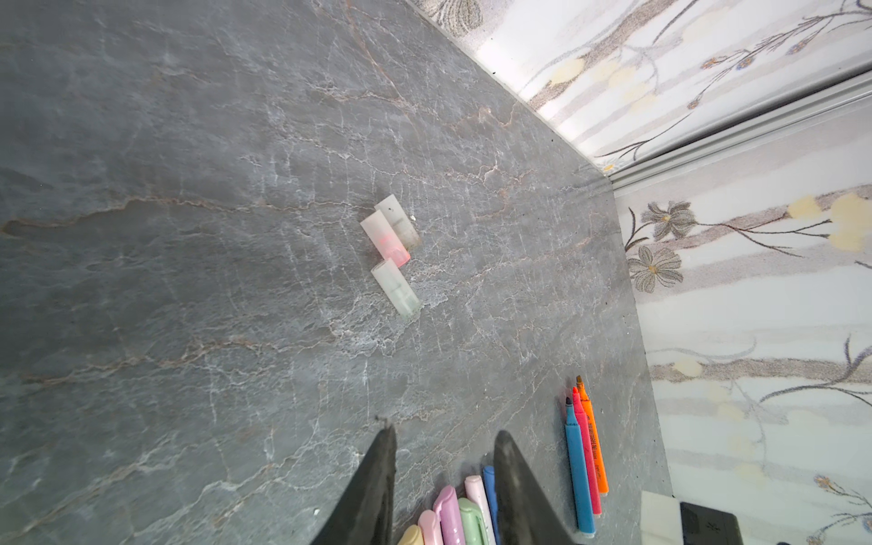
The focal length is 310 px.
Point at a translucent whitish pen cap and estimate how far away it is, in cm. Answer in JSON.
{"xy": [377, 225], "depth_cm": 18.9}
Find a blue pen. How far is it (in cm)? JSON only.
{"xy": [573, 432], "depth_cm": 31.2}
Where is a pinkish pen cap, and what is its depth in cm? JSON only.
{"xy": [446, 507], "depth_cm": 18.8}
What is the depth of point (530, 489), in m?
0.070
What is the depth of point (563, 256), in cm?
41.0
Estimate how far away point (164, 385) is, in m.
0.117
